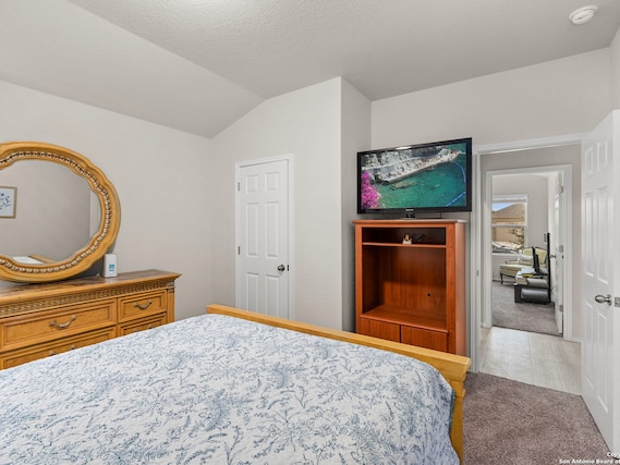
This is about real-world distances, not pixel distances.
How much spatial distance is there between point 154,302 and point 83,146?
1477mm

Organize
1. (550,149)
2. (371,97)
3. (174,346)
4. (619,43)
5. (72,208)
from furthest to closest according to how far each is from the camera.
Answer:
1. (550,149)
2. (371,97)
3. (72,208)
4. (619,43)
5. (174,346)

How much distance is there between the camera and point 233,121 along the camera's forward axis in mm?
3728

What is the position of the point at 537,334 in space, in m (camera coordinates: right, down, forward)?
(2.74, 1.23, 4.06)

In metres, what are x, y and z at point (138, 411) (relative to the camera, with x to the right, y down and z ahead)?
(-0.55, 0.58, 1.07)

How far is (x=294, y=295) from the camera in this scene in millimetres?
3285

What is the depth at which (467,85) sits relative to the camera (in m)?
3.02

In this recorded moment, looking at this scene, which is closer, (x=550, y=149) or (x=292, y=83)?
(x=292, y=83)

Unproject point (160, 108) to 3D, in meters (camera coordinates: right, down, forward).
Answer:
(-1.45, -1.20, 3.19)

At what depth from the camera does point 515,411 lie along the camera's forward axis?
94.8 inches

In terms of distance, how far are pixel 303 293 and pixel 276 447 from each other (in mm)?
2330

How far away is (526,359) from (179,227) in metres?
3.82

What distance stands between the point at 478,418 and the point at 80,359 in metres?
2.45

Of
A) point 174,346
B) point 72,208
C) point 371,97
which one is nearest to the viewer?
point 174,346

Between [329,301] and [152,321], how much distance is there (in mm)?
1564

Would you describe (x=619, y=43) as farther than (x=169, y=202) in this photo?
No

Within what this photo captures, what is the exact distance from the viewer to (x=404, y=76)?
2.97 metres

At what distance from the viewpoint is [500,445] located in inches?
79.7

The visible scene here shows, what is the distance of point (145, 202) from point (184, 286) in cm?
102

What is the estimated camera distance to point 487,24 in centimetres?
222

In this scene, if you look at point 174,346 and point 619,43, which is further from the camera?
point 619,43

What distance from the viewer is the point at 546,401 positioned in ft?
8.32

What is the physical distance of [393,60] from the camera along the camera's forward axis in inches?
106
